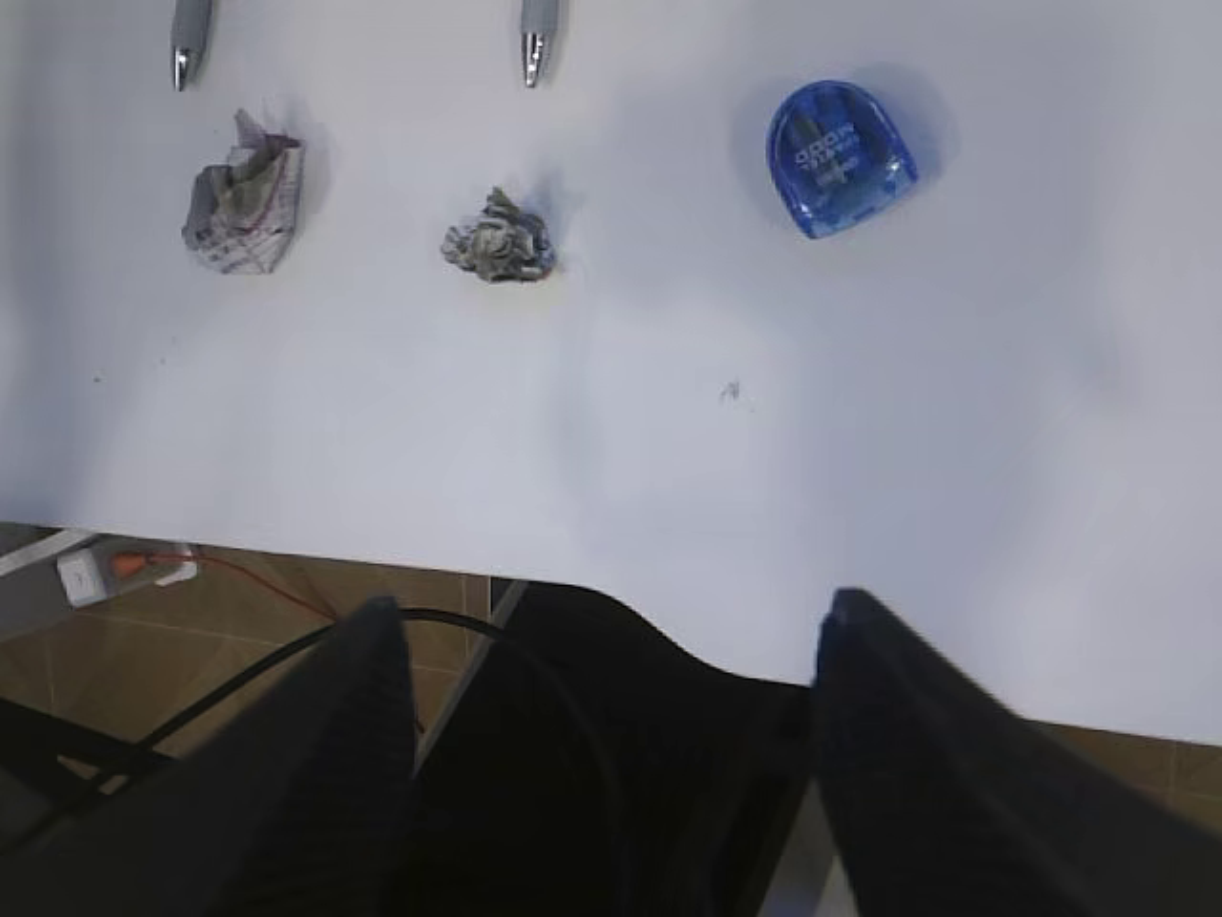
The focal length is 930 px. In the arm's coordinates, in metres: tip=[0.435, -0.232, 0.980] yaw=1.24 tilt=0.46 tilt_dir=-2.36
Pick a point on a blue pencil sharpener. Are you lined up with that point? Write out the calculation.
Blue pencil sharpener: at (842, 163)
Going straight down, the gripper lands at: (842, 377)
Offset right in the picture ≈ -0.001 m
Offset up in the picture ≈ 0.064 m
Picture right, in the arm's axes = (cos(yaw), sin(yaw)) = (cos(1.24), sin(1.24)) = (0.325, 0.946)
Picture up, in the arm's axes = (-sin(yaw), cos(yaw)) = (-0.946, 0.325)
Move = offset right × picture right + offset up × picture up = -0.001 × (0.325, 0.946) + 0.064 × (-0.946, 0.325) = (-0.061, 0.020) m
New position = tip + move = (0.435, -0.232) + (-0.061, 0.020) = (0.374, -0.212) m
Length of the move = √((-0.061)² + 0.020²) = 0.064 m
Lined up (within 0.02 m)? 0.064 ≥ 0.02, so no
